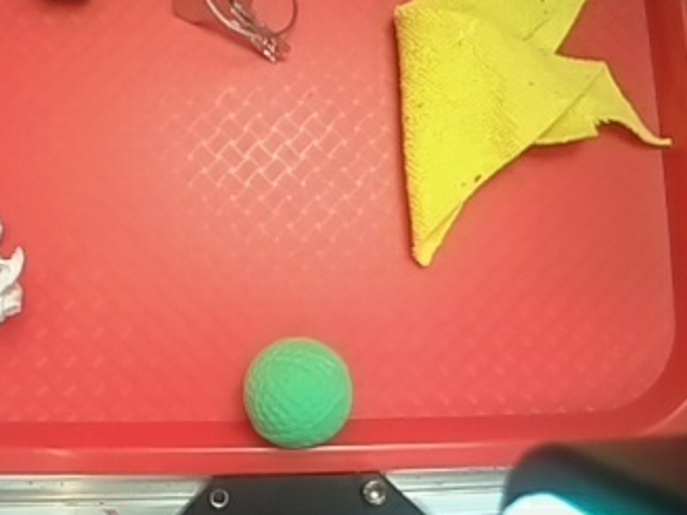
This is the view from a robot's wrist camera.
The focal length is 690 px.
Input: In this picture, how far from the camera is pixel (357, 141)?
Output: 33.1 cm
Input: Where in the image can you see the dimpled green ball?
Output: (298, 390)
